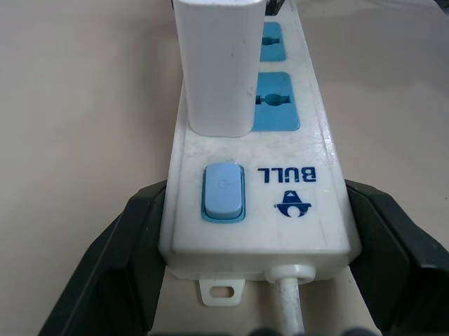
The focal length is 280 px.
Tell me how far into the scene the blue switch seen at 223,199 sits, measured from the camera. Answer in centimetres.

8.2 cm

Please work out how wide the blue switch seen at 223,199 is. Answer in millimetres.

11 mm

